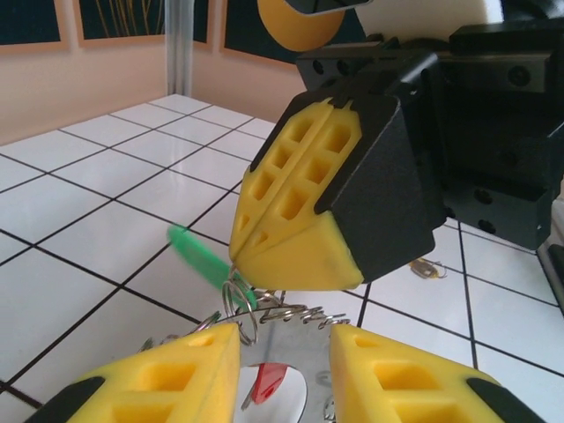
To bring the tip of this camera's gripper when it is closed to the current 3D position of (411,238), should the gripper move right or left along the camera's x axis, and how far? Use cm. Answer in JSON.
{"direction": "right", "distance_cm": 4.2}

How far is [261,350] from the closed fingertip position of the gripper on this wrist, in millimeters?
32

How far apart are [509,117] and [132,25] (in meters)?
0.719

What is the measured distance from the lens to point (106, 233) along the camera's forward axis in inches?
13.80

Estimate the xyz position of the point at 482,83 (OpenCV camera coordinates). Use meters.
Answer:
(0.059, -0.038, 0.101)

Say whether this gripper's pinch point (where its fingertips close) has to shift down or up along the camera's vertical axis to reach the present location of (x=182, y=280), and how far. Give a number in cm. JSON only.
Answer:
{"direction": "down", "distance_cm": 2.7}

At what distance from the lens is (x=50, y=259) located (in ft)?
1.018

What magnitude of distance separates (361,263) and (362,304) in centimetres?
23.7

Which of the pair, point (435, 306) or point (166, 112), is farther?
point (166, 112)

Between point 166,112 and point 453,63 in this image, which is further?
point 166,112

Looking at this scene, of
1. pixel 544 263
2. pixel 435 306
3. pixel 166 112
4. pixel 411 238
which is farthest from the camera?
pixel 166 112

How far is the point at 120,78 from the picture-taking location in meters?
0.656

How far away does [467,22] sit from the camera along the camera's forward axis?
0.106 m

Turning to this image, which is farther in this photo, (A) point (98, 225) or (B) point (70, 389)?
(A) point (98, 225)

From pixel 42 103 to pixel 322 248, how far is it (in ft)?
1.959

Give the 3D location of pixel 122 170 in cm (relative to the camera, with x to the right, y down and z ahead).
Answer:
(-20.8, -5.7, 45.9)

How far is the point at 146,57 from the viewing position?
27.70 inches

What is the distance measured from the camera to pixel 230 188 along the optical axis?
0.467m

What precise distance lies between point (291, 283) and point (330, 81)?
0.264 ft

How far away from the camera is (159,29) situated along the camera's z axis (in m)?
0.714

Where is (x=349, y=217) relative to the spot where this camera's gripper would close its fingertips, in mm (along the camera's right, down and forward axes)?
(18, -33, 5)

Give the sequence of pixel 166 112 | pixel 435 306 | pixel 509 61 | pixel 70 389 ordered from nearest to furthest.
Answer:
1. pixel 70 389
2. pixel 509 61
3. pixel 435 306
4. pixel 166 112

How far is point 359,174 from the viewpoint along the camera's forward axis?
95mm

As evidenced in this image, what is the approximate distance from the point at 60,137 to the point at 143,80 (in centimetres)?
26.4

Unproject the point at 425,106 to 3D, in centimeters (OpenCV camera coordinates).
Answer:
(4.5, -3.3, 10.8)

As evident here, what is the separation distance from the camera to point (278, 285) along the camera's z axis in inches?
4.61

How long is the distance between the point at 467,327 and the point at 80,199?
0.425 m
